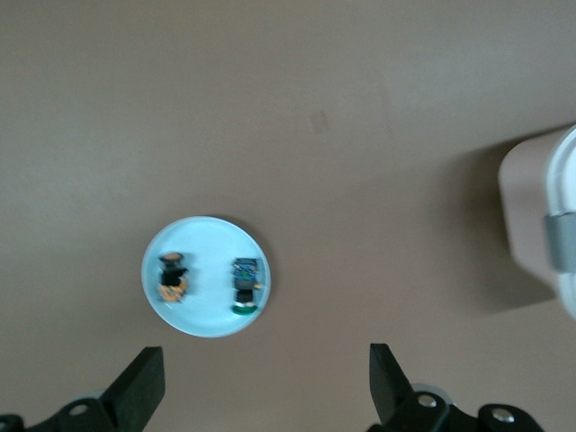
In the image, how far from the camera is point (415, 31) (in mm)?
464

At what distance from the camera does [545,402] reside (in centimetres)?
56.4

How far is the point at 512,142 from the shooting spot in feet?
1.608

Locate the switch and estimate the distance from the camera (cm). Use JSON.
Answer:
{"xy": [173, 276], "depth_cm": 49.5}

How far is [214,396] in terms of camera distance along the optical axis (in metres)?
0.562

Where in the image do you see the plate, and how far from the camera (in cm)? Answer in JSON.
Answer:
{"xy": [208, 319], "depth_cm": 53.5}

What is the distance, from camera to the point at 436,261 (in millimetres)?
522

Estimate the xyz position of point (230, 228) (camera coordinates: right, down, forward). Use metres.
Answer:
(-0.087, 0.012, 0.506)

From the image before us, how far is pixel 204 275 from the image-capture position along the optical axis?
0.524 metres

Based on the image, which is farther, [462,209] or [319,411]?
[319,411]

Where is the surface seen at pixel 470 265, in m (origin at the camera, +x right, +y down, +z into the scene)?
(0.271, 0.069, 0.523)

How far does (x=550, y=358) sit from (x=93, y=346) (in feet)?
2.379

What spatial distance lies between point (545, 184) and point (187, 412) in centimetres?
59.7

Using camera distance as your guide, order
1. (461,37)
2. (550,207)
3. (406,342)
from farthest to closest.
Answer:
(406,342), (461,37), (550,207)

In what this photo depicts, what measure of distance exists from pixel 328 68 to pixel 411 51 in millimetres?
115

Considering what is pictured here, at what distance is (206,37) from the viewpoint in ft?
1.526

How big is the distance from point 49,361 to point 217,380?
0.878ft

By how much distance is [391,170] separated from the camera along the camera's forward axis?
1.631 feet

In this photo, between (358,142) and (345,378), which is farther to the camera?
(345,378)
